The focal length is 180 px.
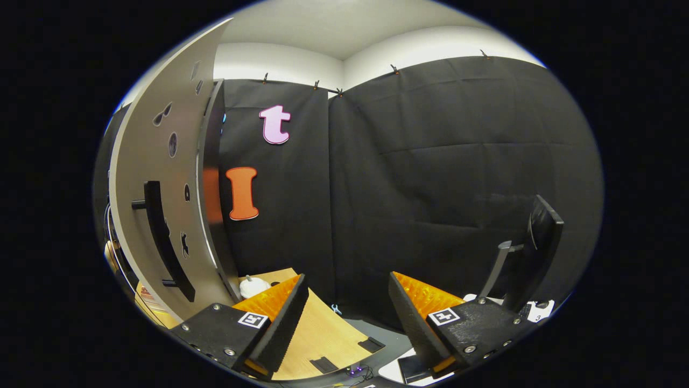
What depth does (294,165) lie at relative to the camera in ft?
3.47

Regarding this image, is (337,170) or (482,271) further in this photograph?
(337,170)

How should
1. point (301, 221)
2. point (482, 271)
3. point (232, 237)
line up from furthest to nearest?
1. point (301, 221)
2. point (232, 237)
3. point (482, 271)

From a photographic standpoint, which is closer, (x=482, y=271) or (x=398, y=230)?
(x=482, y=271)

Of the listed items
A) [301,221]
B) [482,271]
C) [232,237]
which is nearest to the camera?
[482,271]

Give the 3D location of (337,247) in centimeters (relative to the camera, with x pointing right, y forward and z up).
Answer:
(-6.7, 123.5, -42.0)

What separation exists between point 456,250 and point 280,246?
98.9cm

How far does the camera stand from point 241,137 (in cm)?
81.4

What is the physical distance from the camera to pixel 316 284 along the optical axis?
3.880ft

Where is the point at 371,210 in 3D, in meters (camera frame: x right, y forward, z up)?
(0.142, 0.974, -0.085)

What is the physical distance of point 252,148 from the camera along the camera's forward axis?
86.9 cm

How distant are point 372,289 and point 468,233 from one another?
754 millimetres

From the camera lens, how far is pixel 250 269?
87.2 cm

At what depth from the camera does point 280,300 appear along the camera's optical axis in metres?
0.10

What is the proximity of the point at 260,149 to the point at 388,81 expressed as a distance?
0.92 m

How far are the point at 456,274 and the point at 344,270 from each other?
0.84 meters

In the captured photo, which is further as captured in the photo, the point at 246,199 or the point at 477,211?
the point at 246,199

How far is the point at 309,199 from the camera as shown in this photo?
113.1 centimetres

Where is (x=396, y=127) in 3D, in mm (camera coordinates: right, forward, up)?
(269, 819, 423)

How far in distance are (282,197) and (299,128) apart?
536mm

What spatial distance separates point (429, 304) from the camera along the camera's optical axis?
81 mm

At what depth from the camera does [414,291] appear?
0.336ft

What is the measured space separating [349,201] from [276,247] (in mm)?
580
